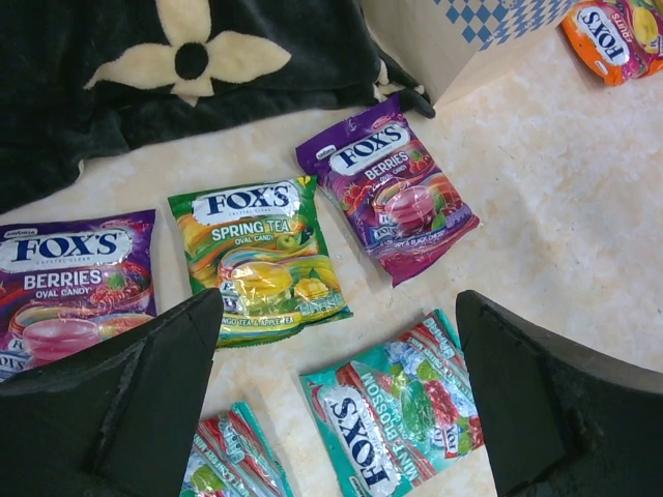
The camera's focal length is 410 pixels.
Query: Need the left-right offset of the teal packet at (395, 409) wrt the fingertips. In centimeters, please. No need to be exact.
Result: Probably 5 cm to the right.
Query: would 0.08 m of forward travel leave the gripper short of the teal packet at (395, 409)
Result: no
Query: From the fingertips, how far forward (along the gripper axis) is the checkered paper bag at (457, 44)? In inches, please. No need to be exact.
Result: I'd say 12 in.
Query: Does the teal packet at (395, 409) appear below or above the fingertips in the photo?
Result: In the photo, the teal packet at (395, 409) is below the fingertips.
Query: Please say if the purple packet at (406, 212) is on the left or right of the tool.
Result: I'd say right.
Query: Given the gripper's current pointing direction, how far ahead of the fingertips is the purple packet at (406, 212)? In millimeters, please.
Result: Estimated 206 mm.
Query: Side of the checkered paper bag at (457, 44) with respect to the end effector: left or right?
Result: I'd say right.
